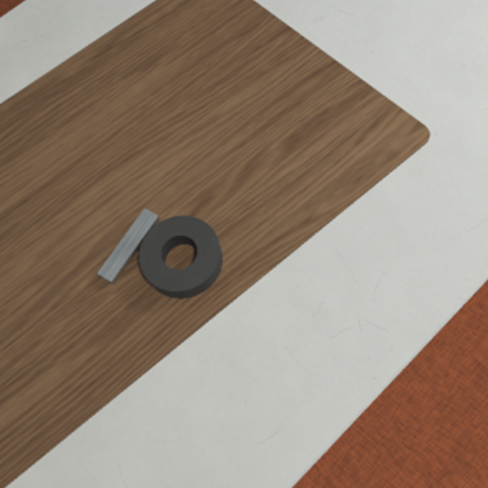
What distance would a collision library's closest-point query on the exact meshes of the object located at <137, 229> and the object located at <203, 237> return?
0.6 centimeters.
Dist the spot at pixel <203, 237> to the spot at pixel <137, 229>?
6.6 centimeters.
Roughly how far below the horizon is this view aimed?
65 deg.
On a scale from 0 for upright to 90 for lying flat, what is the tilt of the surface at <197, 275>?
89 deg.
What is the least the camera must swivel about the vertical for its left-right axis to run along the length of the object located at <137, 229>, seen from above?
59 deg.
